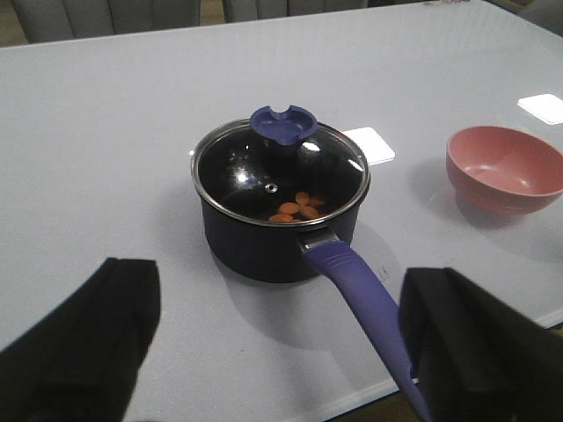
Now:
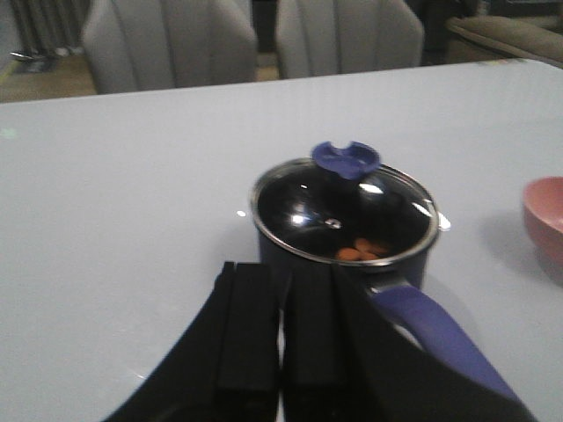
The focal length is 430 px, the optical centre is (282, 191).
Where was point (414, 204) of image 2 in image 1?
[349, 161]
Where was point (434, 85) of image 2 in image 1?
[380, 27]
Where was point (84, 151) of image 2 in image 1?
[23, 111]
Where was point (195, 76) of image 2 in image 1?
[138, 16]
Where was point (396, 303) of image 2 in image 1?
[325, 258]
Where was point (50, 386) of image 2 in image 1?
hidden
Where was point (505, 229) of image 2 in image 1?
[434, 176]
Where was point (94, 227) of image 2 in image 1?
[42, 192]
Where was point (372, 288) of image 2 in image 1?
[306, 245]
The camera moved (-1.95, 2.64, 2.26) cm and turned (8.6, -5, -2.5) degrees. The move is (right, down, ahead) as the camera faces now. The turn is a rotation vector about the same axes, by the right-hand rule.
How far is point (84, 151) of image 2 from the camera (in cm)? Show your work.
Same point in image 1: (23, 111)
Lens distortion: small
Without the rotation = (23, 111) rotated by (-8.6, 5, 2.5) degrees = (78, 169)
Shift in y = 169 - 151 = 18 px
Pixels from centre = 169 - 191 = -22 px
Depth = (focal length · move down - pixels from centre · move ahead) / shift = (430 · 2.64 - (-22) · 2.26) / 18 = (1135.2 - (-49.72)) / 18 = 1184.92 / 18 = 65.8 cm
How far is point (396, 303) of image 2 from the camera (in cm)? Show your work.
Same point in image 1: (325, 258)
Lens distortion: small
Without the rotation = (325, 258) rotated by (-8.6, 5, 2.5) degrees = (361, 330)
Shift in x = 361 - 396 = -35 px
Pixels from centre = 361 - 282 = 79 px
Depth = (focal length · move right - pixels from centre · move ahead) / shift = (430 · (-1.95) - 79 · 2.26) / (-35) = (-838.5 - 178.54) / (-35) = -1017.04 / (-35) = 29.1 cm
